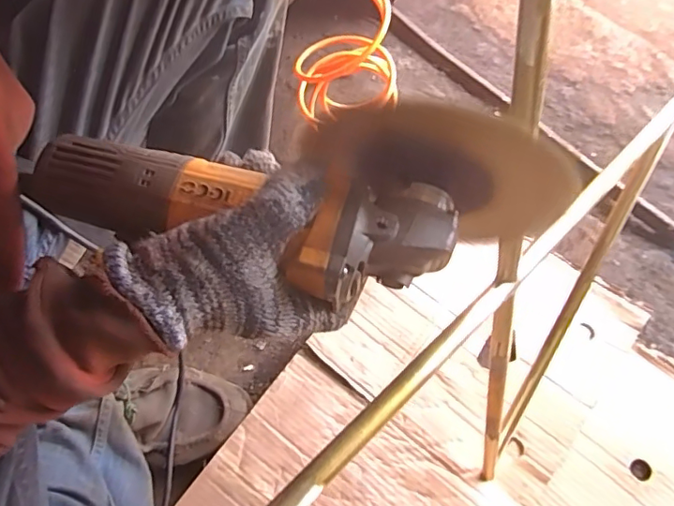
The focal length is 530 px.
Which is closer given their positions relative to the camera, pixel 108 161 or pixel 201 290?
pixel 201 290

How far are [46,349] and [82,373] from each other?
27 millimetres

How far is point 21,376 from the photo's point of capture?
271 mm

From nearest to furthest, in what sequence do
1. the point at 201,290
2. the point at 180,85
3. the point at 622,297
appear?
the point at 201,290 < the point at 180,85 < the point at 622,297

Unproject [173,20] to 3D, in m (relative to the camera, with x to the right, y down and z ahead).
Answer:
(-0.135, -0.192, 0.425)

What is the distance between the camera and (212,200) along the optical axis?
1.001ft

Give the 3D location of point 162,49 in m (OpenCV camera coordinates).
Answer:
(-0.146, -0.171, 0.429)

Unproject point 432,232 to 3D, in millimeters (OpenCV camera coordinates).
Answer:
(51, -11, 302)

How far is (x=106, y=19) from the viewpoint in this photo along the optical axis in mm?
419

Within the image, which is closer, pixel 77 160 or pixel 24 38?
pixel 77 160

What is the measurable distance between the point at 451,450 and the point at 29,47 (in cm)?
63.2

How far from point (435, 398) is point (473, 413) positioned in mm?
49

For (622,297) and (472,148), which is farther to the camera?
(622,297)

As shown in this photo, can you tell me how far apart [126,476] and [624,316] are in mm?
650

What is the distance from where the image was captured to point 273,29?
0.527m

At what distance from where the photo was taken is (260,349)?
0.725 metres

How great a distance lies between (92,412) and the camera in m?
0.507

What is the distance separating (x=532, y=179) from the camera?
0.304 metres

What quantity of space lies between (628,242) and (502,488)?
43.3cm

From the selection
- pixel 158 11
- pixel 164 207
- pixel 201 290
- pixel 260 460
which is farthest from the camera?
pixel 260 460

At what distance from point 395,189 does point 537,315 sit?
19.88 inches

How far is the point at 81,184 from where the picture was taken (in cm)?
31.7

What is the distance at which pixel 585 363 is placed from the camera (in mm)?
737
